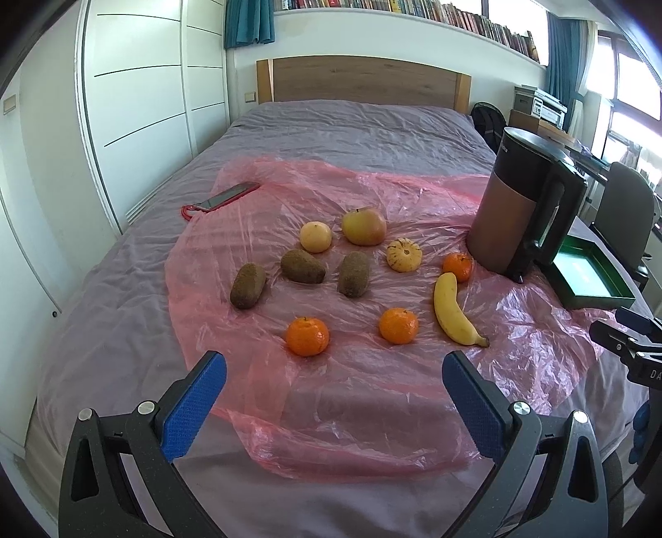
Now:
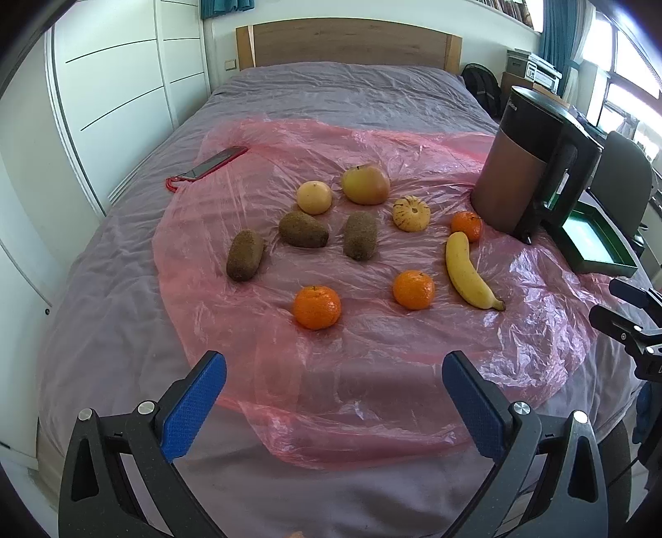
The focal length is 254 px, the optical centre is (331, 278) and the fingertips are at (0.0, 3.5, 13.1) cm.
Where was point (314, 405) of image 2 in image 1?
[295, 421]
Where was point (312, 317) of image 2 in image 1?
[301, 345]
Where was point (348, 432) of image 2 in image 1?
[324, 447]
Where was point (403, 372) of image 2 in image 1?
[379, 398]
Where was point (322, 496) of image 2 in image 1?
[294, 505]
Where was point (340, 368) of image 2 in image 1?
[322, 390]
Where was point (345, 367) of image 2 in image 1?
[326, 390]
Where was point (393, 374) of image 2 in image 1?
[369, 400]
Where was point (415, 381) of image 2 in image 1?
[390, 407]
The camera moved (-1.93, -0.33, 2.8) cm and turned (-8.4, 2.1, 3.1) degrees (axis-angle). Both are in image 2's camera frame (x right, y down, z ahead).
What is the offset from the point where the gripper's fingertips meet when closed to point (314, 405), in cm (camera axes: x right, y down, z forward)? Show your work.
In image 1: (295, 421)
Lens distortion: too large to triangulate
Depth: about 18.6 cm
Right of the camera: about -1.4 cm
Down from the camera: about 10.1 cm
Offset = (right, down, depth) - fingertips = (-1.4, 10.1, 18.6) - (0.0, 3.5, 13.1) = (-1.4, 6.6, 5.5) cm
Is that point where the fingertips would close? no
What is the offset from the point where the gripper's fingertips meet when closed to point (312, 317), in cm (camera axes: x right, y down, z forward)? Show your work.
In image 1: (301, 345)
Lens distortion: small
With the camera's turn undone = (301, 345) rotated by (8.4, -2.1, -3.1) degrees = (295, 308)
Disparity in x = 295 - 312 = -17 px
Pixels from centre = 295 - 331 = -36 px
Depth = (focal length * move right - pixels from centre * move ahead) / disparity = (254 * (-1.93) - (-36) * 2.8) / (-17) = (-490.22 - (-100.8)) / (-17) = -389.42 / (-17) = 22.9 cm
Right of the camera = (x - centre x) * depth / focal length = (312 - 331) * 22.9 / 254 = -1.7 cm
Down from the camera = (y - centre y) * depth / focal length = (317 - 278) * 22.9 / 254 = 3.5 cm
Offset = (right, down, depth) - fingertips = (-1.7, 3.5, 22.9) - (0.0, 3.5, 13.1) = (-1.7, 0.0, 9.8) cm
Is that point where the fingertips would close? no
